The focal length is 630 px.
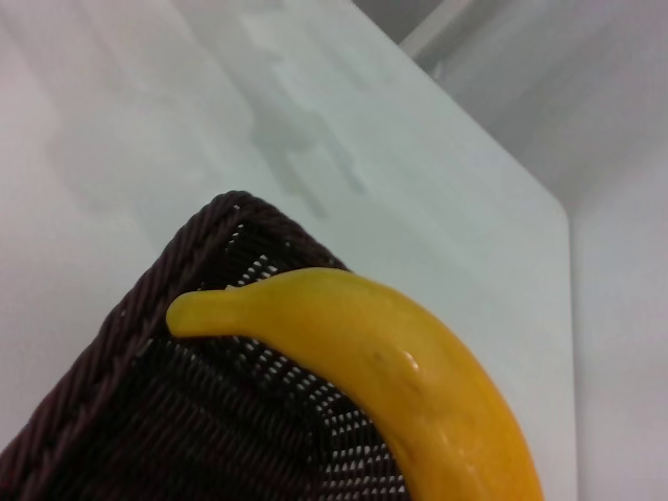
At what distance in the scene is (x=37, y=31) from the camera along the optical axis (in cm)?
37.5

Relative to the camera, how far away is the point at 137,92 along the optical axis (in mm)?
407

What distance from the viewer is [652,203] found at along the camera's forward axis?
27.89 inches

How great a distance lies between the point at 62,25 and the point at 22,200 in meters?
0.131

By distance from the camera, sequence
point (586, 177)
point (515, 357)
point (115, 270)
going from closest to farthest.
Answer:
1. point (115, 270)
2. point (515, 357)
3. point (586, 177)

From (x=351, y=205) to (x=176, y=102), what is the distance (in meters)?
0.158

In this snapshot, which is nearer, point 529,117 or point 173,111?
point 173,111

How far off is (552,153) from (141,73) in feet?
1.891

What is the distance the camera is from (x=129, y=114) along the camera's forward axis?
395 millimetres

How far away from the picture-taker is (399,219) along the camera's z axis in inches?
21.59

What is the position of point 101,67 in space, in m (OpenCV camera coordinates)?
(-0.149, -0.115, 0.397)

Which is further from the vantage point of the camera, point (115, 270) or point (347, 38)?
point (347, 38)

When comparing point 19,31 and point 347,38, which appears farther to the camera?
point 347,38

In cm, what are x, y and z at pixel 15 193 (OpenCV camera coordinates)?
(-16.5, -3.0, 32.3)

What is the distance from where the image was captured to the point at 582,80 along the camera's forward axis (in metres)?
0.790

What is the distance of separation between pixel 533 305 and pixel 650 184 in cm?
21.6

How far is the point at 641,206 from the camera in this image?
0.720 m

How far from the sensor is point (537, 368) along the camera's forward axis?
1.965 ft

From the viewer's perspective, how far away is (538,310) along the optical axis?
650 millimetres

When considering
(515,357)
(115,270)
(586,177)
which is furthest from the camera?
(586,177)

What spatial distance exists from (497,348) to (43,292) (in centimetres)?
38.9

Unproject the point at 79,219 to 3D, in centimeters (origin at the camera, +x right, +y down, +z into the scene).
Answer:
(-13.9, -1.7, 33.9)

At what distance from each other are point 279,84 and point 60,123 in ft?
0.657
